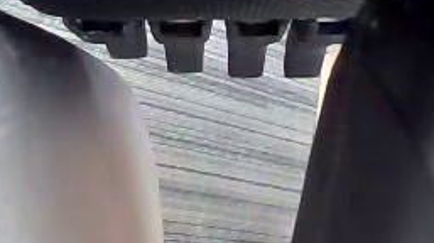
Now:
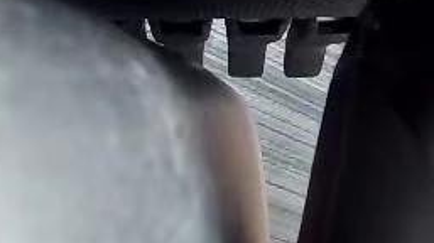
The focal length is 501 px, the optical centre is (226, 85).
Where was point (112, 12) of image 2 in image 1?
on the gripper
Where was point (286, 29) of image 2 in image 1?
on the gripper
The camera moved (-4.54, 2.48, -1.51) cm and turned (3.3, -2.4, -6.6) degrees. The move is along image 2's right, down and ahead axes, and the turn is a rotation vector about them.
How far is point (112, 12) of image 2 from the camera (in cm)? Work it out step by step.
In image 1: it moves with the camera, so can't triangulate
Depth ~ 8.8 cm
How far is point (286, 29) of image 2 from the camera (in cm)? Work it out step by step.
In image 1: it moves with the camera, so can't triangulate
Depth ~ 12.1 cm
